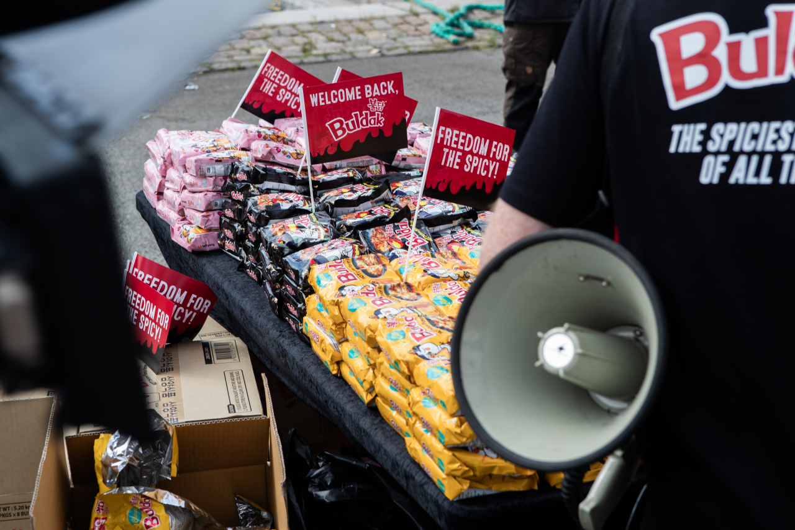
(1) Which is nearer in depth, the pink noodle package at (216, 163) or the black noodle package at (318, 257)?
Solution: the black noodle package
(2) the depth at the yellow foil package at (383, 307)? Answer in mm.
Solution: about 1854 millimeters
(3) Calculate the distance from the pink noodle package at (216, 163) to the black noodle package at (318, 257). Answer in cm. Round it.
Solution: about 49 centimeters
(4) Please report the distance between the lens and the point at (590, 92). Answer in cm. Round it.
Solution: about 129 centimeters
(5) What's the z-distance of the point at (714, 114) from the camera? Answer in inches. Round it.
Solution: about 48 inches
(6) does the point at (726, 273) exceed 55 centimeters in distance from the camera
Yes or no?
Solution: yes
